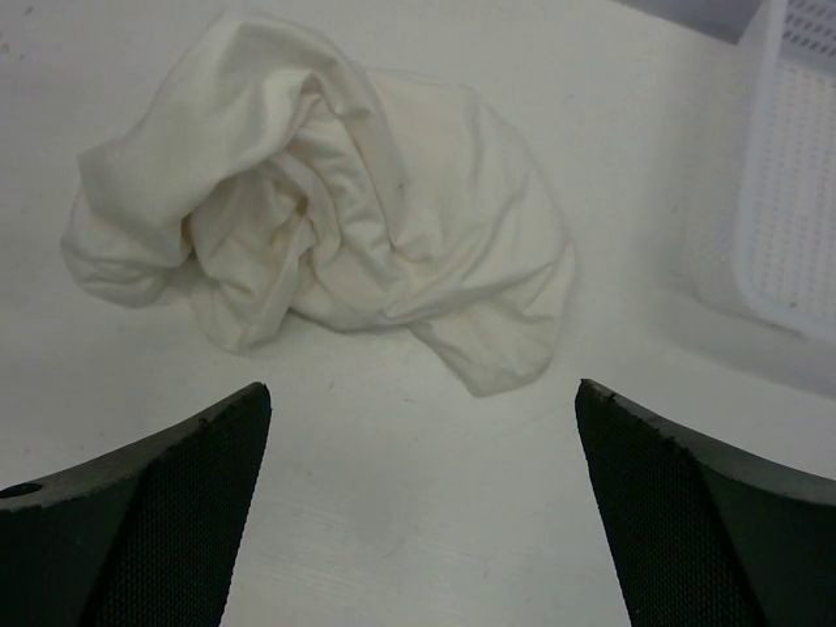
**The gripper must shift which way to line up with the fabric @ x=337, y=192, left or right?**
Left

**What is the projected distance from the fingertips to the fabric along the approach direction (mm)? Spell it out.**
Two hundred nineteen millimetres

